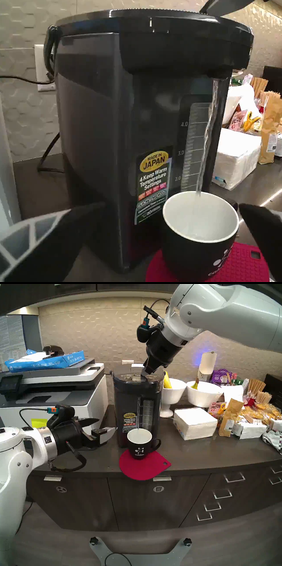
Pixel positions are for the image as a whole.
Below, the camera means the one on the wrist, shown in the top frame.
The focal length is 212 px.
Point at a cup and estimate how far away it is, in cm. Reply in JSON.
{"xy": [196, 250], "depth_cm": 22.7}
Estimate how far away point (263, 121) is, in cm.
65.4
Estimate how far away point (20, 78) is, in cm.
47.7
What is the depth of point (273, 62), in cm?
127.5
